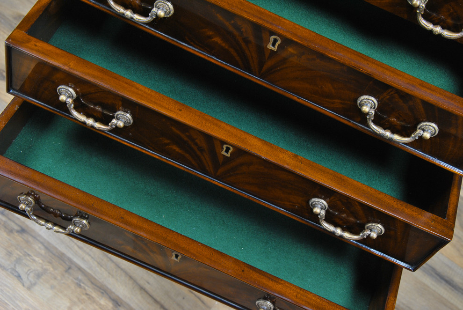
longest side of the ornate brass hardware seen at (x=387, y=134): 11.2 centimetres
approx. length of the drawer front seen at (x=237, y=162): 66.8 centimetres
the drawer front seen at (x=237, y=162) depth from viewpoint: 106.8 centimetres
